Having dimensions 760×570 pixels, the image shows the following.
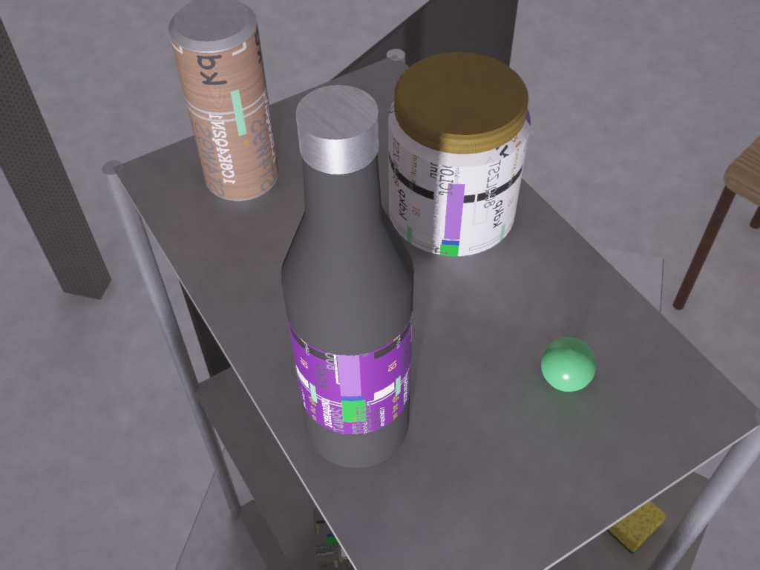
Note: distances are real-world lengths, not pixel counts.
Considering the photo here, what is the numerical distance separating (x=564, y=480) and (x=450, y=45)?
68.9 centimetres

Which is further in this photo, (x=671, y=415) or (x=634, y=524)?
(x=634, y=524)

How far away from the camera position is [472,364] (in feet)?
1.68

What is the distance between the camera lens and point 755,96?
2.64 meters

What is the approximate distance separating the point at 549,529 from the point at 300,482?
39.2 centimetres

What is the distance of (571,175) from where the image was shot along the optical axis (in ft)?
7.98

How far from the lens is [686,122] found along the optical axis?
2.57m

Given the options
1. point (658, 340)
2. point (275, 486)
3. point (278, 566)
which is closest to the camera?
point (658, 340)

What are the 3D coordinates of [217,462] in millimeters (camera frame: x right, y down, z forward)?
(-189, 207, 987)

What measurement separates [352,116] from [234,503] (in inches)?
34.03

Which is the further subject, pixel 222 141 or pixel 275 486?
pixel 275 486

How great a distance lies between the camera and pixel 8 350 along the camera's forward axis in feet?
6.83

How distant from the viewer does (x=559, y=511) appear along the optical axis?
455 mm

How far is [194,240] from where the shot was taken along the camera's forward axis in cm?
57.6

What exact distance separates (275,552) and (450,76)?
75.1cm

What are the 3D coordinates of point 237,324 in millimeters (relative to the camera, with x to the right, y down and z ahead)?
(-90, 25, 533)

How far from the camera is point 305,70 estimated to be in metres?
2.74
